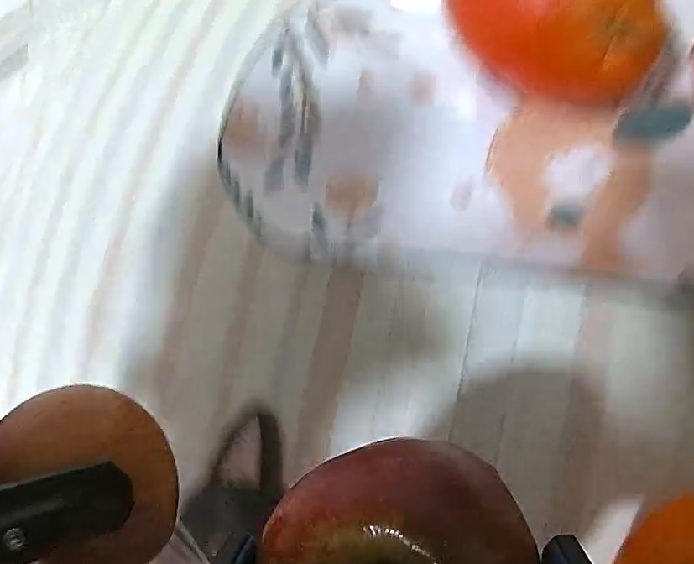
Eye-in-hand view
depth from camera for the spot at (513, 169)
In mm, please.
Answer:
Maybe 181 mm.
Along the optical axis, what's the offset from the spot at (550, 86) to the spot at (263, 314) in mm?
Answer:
That's about 51 mm.
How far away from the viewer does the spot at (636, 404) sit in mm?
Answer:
146 mm, roughly.
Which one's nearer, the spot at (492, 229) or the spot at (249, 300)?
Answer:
The spot at (492, 229) is closer to the camera.
